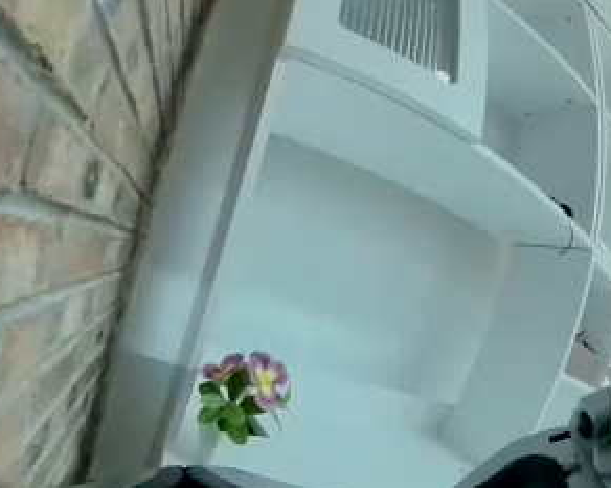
At what distance from the camera does the spot at column 220, row 147 appear?
(A) 107.6 centimeters
(B) 65.4 centimeters
-> B
At what distance from the camera does the spot at column 15, row 415 appear?
(A) 12.5 centimeters
(B) 5.8 centimeters
-> A
At what distance from the camera does the spot at column 323, row 68 appear?
(A) 57.4 centimeters
(B) 39.7 centimeters
(C) 19.0 centimeters
(D) 27.5 centimeters
-> B
At what distance from the camera does the spot at column 455, row 325 appear?
(A) 89.3 centimeters
(B) 46.7 centimeters
(C) 170.5 centimeters
-> A
At what distance from the camera does the spot at column 164, row 42 appear?
(A) 64.6 centimeters
(B) 31.2 centimeters
-> B
